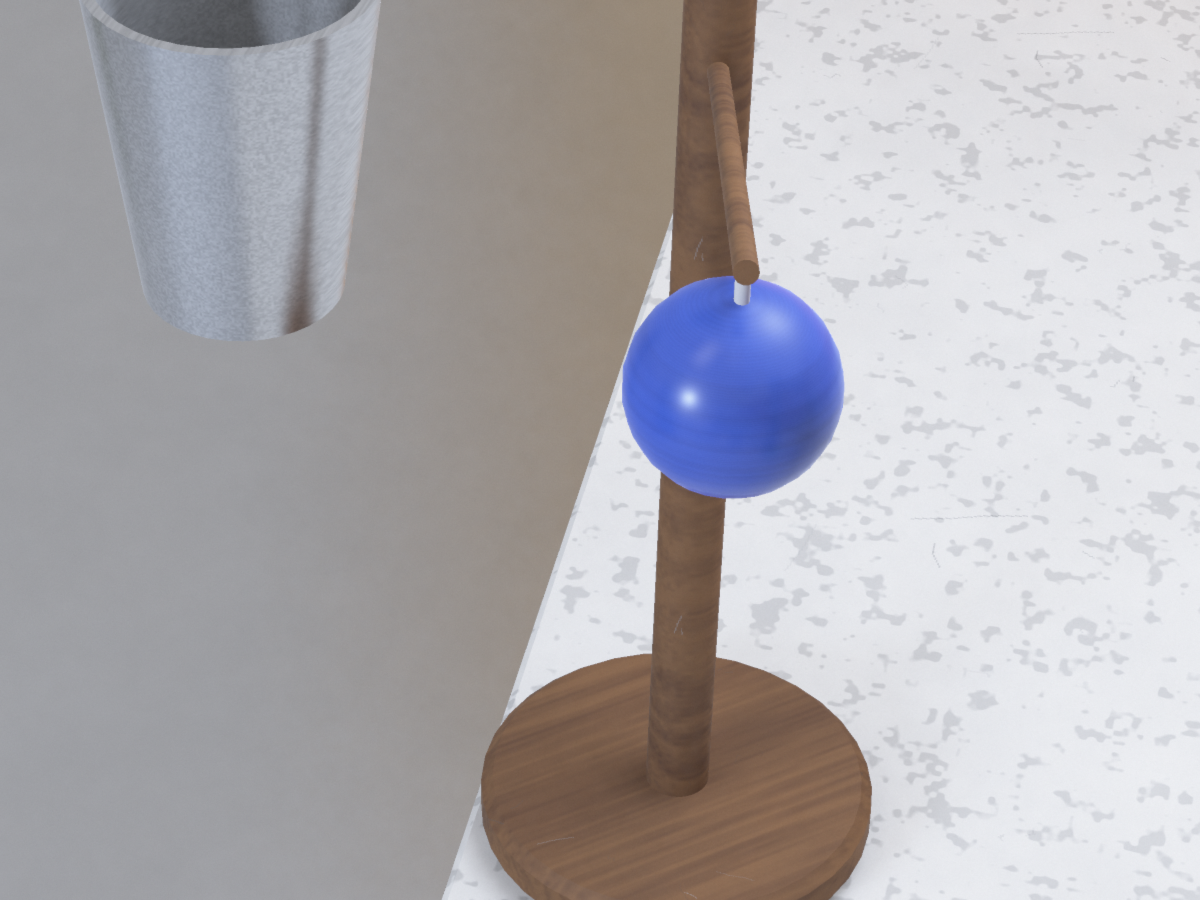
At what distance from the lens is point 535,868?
92.1cm

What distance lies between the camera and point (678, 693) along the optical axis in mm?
918

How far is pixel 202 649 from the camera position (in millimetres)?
1956

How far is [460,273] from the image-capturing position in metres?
2.24

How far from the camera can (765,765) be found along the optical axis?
37.44 inches

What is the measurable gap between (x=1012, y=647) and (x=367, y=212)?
4.323 feet

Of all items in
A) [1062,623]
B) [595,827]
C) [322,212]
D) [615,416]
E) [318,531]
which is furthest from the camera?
[318,531]

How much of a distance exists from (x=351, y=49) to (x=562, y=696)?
0.21 m

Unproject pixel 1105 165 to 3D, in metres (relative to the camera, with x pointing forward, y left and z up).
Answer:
(1.204, -0.169, 0.095)

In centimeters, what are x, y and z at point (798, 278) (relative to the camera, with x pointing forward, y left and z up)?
(114.9, -6.3, 5.5)

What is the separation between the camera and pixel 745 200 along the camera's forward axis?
0.70m

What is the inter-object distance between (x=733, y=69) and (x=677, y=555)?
142 mm

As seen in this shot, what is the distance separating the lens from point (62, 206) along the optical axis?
2282 mm

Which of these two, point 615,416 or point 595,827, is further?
point 615,416

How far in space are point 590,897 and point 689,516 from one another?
105 mm

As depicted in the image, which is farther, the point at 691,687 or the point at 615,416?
the point at 615,416

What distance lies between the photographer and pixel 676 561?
2.926ft

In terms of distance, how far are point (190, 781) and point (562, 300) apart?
0.47 m

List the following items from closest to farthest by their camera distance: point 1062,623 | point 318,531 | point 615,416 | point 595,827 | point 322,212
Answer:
point 322,212, point 595,827, point 1062,623, point 615,416, point 318,531

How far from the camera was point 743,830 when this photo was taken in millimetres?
932

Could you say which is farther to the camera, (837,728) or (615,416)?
(615,416)

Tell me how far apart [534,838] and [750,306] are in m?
0.28

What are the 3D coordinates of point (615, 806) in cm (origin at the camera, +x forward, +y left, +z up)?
(93.7, -0.4, -9.3)
